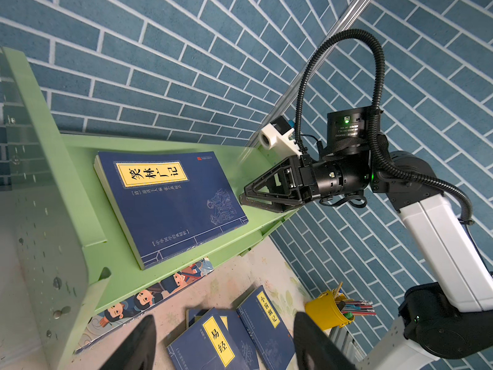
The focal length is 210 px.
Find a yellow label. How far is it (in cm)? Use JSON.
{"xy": [138, 174], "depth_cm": 25.0}
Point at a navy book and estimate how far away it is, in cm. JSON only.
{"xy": [257, 312], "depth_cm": 58.1}
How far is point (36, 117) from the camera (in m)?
0.138
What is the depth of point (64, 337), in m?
0.184
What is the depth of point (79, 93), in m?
0.394
